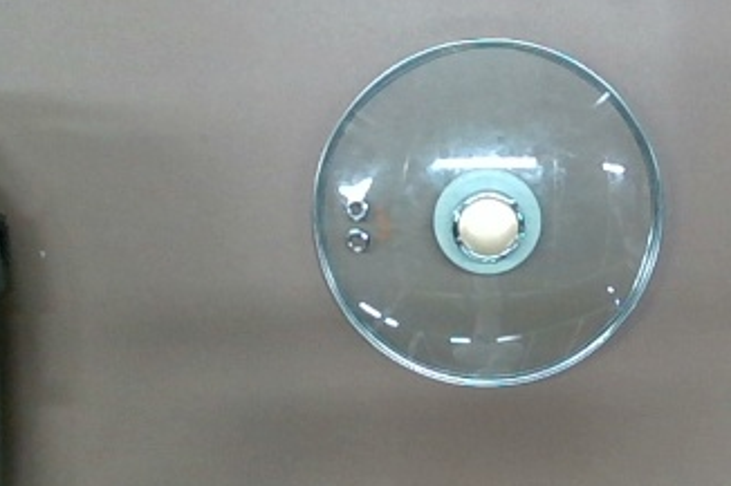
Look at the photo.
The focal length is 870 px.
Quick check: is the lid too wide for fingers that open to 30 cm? no
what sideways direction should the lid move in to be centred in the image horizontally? left
